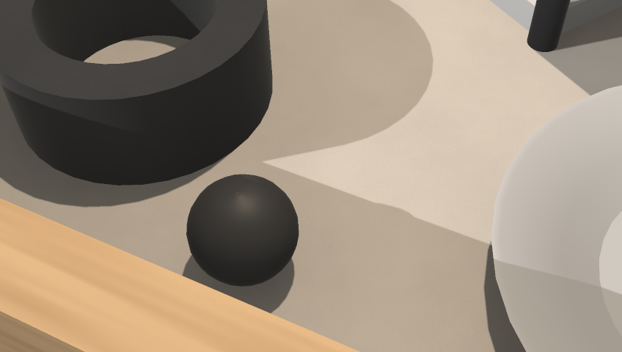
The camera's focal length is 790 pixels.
Estimate the camera's range to the ball at x=242, y=229. Roughly is fine. Spell it out.
twenty-six centimetres
How do the surface at x=192, y=0 and the surface at x=219, y=111 compare, which is closer to the camera?
the surface at x=219, y=111
What distance is the surface at x=59, y=20 from the camera at? Roughly is fine. Spell it out.
thirty-five centimetres
